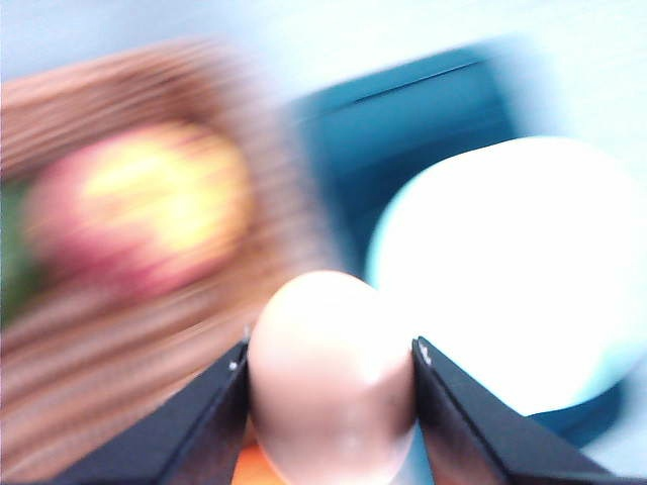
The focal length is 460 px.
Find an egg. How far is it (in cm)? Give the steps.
Location: (331, 364)
Edges: (250, 381), (413, 375)
Size in pixels = √((413 - 250)² + (381 - 375)²) = 163 px
True size ≈ 3.9 cm
Depth = focal length · true size / size in pixels = 460 · 3.9 / 163 = 11.0 cm
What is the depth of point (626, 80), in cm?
36.3
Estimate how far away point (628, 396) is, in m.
0.312
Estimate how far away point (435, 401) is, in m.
0.102
